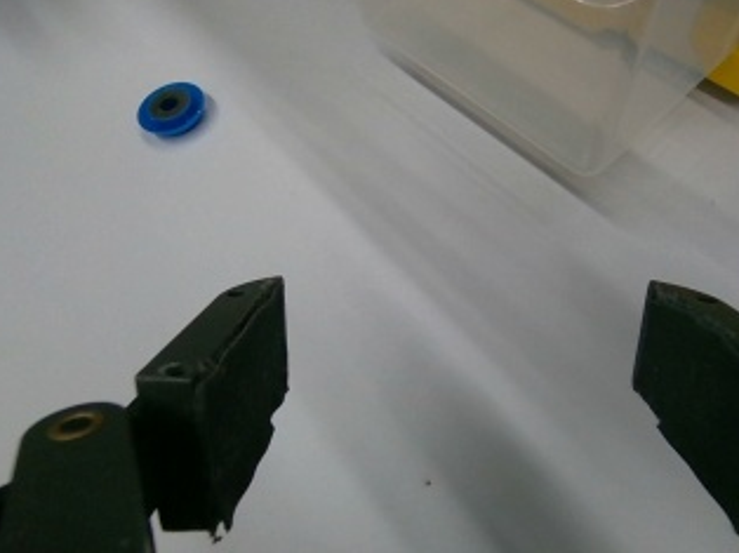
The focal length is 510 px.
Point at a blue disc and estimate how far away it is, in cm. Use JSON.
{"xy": [170, 111], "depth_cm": 21.6}
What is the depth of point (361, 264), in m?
0.18
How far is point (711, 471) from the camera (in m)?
0.08
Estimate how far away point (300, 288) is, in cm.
17.7
